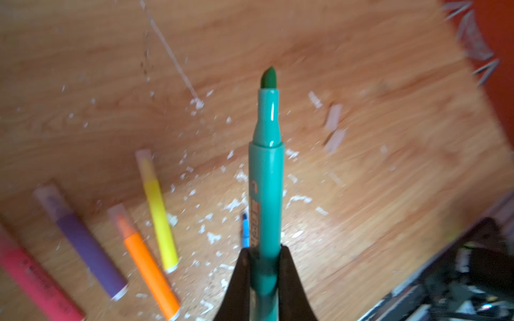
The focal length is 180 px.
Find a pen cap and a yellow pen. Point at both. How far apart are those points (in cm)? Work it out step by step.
Pen cap: at (118, 214), depth ≈ 19.7 cm
Yellow pen: at (143, 156), depth ≈ 21.7 cm
Offset across the image ≈ 6.1 cm
Depth offset = 21.7 − 19.7 = 2.0 cm
Distance = √(offset across the image² + depth offset²) = √(6.1² + 2.0²) = 6.4 cm
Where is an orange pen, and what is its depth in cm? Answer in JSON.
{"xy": [168, 303], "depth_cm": 19.7}
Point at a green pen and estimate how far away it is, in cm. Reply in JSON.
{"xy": [266, 248], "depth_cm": 6.8}
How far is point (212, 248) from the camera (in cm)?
22.1
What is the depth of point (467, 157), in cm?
33.9
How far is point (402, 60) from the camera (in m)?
0.34
